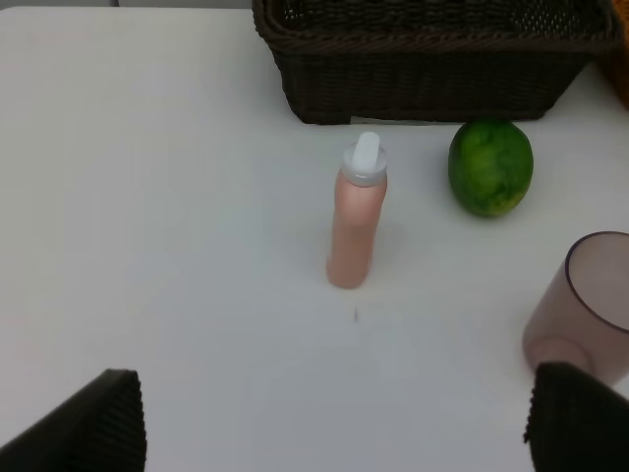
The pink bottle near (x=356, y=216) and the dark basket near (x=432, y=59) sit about 0.18 metres from each other.
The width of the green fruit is 0.06 metres.
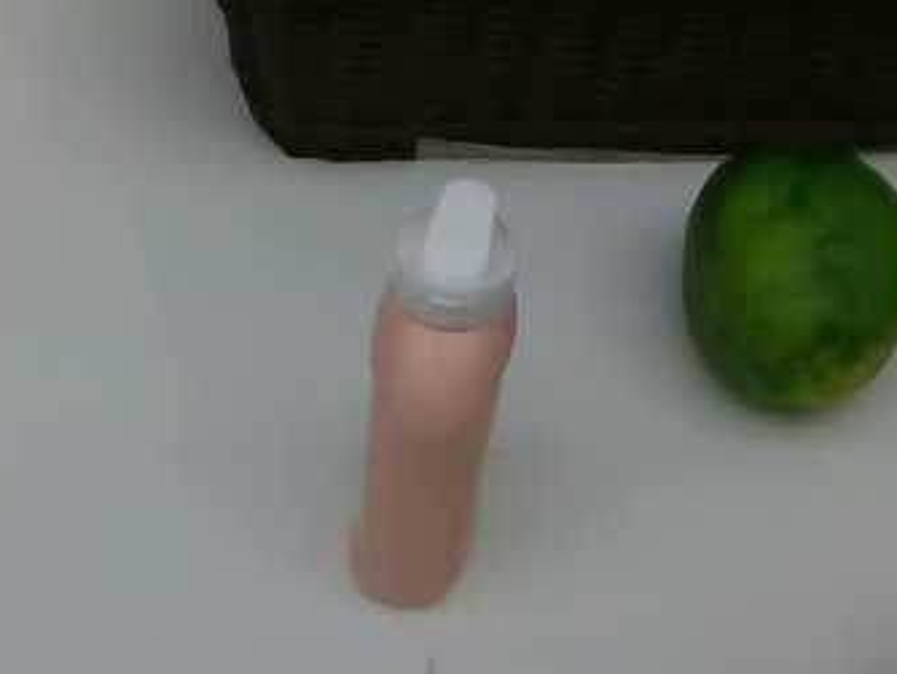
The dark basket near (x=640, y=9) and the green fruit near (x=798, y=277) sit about 0.10 metres from each other.
